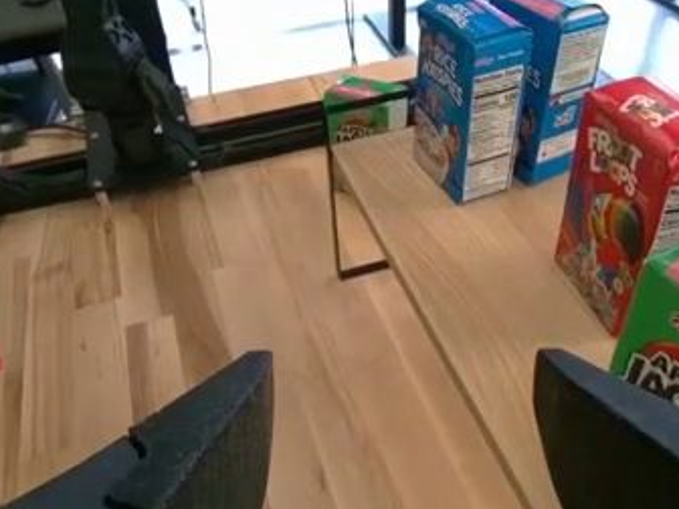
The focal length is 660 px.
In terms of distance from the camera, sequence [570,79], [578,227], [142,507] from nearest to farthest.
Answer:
[142,507] < [578,227] < [570,79]

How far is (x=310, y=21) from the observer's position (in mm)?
3113

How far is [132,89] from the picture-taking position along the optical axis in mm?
703

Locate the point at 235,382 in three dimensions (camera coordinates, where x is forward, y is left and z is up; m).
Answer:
(0.091, 0.014, -0.018)

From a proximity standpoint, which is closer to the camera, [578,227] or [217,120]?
[578,227]

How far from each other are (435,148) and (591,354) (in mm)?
187

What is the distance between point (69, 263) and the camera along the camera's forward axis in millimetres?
672

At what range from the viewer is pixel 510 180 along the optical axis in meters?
0.469

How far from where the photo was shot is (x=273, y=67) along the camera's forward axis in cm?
277.8

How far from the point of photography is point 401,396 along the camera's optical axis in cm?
52.5

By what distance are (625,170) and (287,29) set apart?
292.7 cm

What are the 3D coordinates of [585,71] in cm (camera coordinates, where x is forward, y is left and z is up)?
(42.7, -16.1, 12.0)

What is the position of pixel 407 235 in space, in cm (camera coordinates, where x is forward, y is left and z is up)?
(44.8, -4.6, 1.3)

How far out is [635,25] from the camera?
9.834ft

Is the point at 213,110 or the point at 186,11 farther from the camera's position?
the point at 186,11

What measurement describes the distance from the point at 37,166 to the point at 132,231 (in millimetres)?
174

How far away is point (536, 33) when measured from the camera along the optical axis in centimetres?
41.5

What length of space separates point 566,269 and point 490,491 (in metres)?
0.172

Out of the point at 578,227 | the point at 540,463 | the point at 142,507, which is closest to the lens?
the point at 142,507

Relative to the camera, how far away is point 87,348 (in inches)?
23.03

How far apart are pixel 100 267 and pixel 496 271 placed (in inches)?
16.73

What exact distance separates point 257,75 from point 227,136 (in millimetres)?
2007
